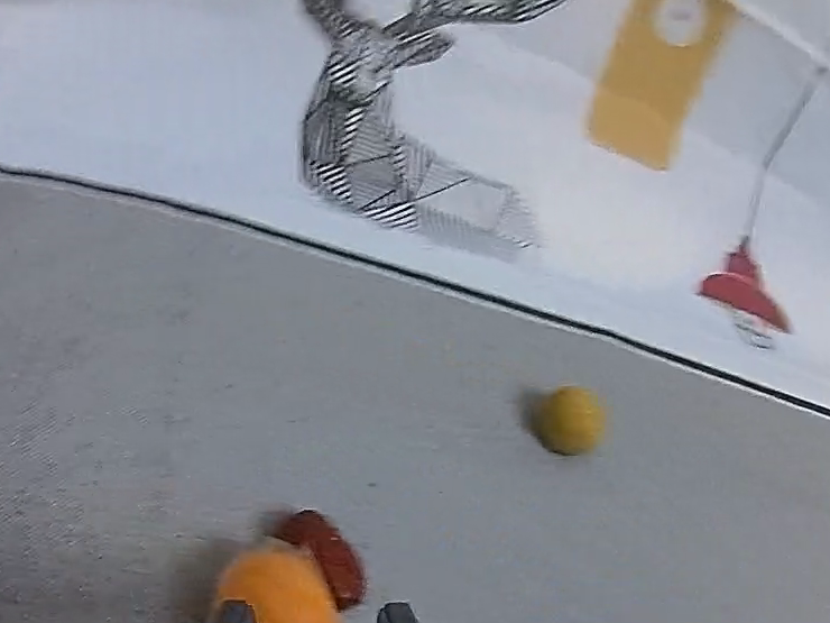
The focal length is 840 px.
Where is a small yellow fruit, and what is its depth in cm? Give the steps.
Location: (571, 417)
Endpoints: (569, 386), (569, 455)
Size in pixels = 455 − 386 = 69 px
Actual size ≈ 2.7 cm
Distance from the camera = focal length × actual size ÷ size in pixels = 840 × 2.7 ÷ 69 = 32.9 cm
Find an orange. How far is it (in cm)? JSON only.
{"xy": [278, 579], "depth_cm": 21.9}
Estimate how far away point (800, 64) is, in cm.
39.4
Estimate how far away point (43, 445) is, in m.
0.244
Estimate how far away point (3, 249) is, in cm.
27.5
